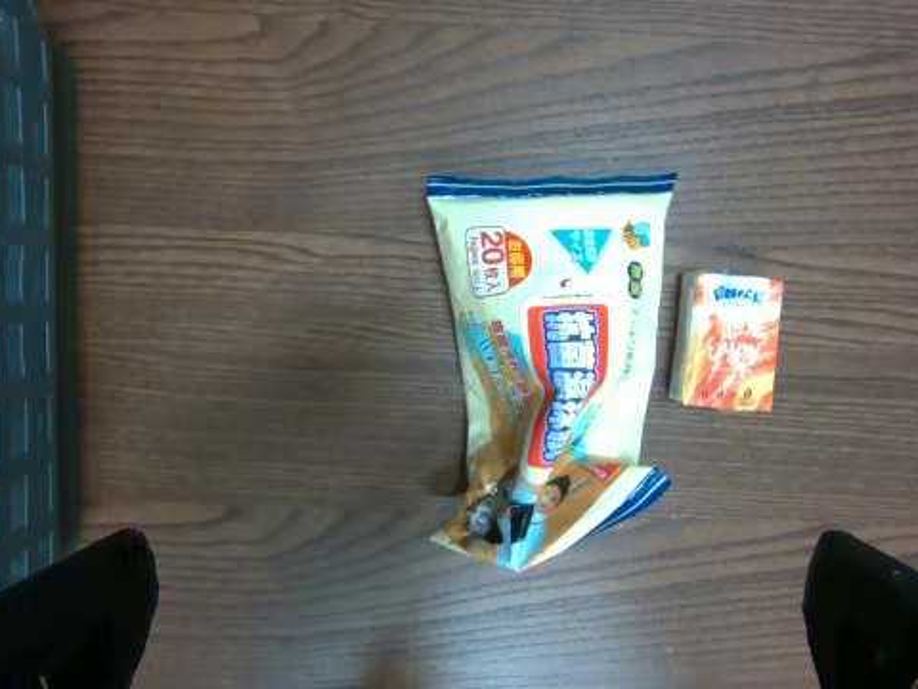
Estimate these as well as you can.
The range from the camera to the snack pouch at x=549, y=240 is 327 mm.
A grasp on the orange packet at x=723, y=372 requires a jaw opening of about 53 mm.
The image puts the orange packet at x=723, y=372 at a depth of 340 mm.
